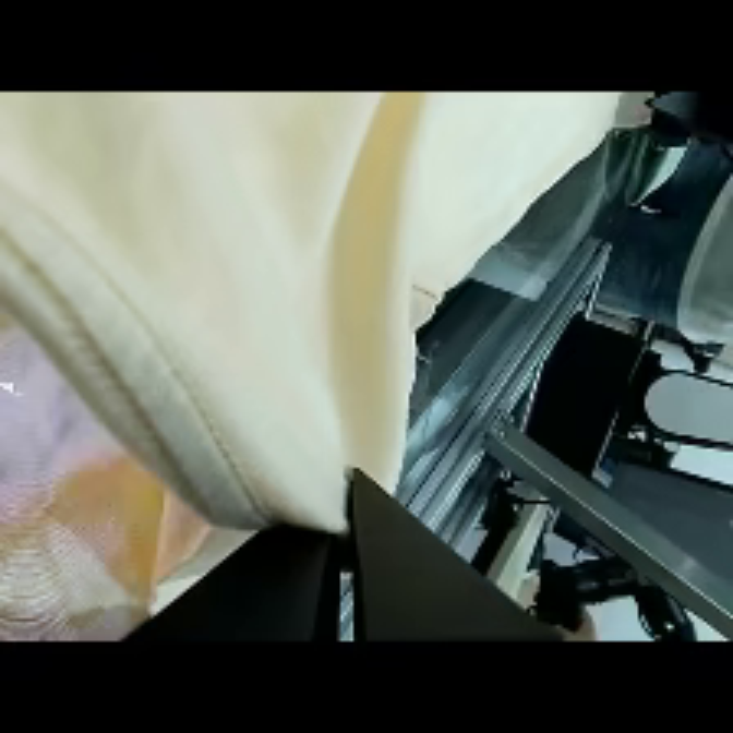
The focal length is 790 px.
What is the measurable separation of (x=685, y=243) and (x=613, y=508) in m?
0.824

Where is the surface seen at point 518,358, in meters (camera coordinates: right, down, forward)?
(0.142, -0.017, 0.632)

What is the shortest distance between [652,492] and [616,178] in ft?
3.016

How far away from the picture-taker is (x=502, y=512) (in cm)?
75.3

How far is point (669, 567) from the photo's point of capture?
1.633 feet

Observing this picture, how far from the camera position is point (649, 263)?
1264 millimetres

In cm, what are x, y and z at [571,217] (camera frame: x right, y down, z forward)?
(19.1, -13.5, 65.6)

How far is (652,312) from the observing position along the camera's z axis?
130.1cm

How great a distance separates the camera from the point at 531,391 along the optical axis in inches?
26.76

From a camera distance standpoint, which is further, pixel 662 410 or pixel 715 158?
pixel 715 158

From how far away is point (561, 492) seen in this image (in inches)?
21.36

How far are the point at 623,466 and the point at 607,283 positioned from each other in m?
0.395

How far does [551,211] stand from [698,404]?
8.25 inches

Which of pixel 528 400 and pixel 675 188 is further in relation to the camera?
pixel 675 188

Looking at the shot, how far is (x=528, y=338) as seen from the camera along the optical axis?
0.644m

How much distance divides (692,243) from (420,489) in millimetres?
904

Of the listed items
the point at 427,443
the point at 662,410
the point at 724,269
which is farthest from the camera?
the point at 724,269

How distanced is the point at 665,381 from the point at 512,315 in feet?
0.610

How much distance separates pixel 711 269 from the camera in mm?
1201

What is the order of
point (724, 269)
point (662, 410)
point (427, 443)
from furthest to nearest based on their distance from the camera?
point (724, 269)
point (662, 410)
point (427, 443)

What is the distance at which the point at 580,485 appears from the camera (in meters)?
0.553

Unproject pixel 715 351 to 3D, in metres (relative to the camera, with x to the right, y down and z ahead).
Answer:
(1.457, -0.106, 3.065)

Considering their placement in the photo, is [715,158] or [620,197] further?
[715,158]
